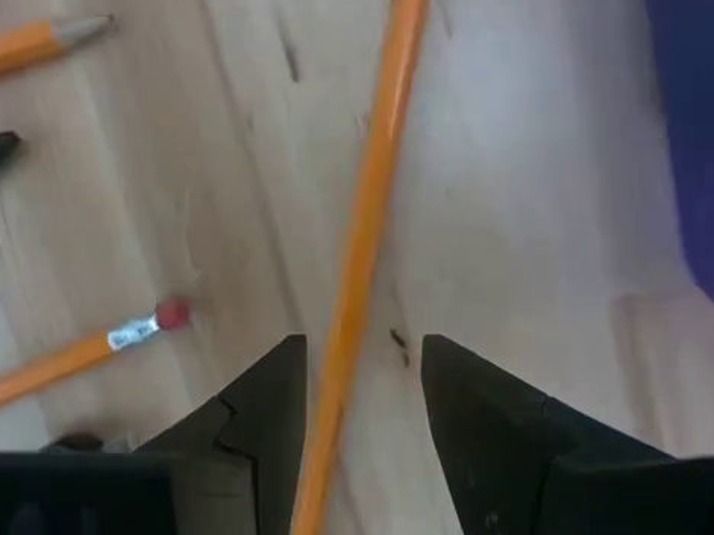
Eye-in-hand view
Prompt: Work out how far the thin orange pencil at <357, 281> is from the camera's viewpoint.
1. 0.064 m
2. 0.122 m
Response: 2. 0.122 m

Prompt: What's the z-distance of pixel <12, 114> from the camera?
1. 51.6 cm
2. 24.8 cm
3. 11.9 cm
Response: 3. 11.9 cm

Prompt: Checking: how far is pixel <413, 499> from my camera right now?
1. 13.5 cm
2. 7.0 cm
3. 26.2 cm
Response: 1. 13.5 cm

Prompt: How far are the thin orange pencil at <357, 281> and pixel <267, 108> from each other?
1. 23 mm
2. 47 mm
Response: 2. 47 mm

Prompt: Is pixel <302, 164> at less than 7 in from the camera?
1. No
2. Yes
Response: 2. Yes

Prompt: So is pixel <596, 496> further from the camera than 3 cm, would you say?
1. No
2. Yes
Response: 2. Yes

